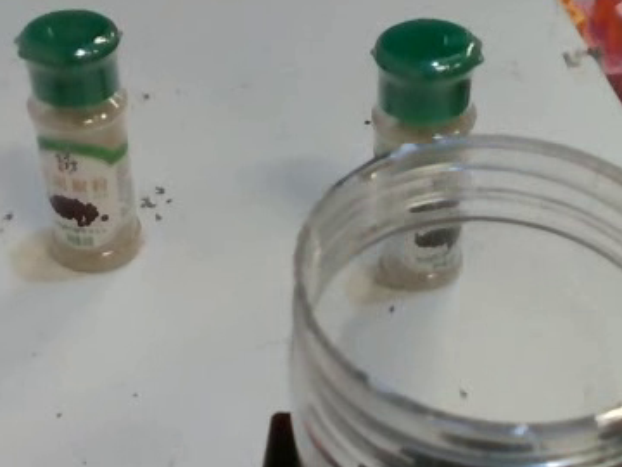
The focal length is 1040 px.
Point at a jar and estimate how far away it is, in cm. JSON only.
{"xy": [68, 47], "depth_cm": 38.0}
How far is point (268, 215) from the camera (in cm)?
46.9
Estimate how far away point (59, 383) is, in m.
0.397
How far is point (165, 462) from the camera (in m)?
0.367
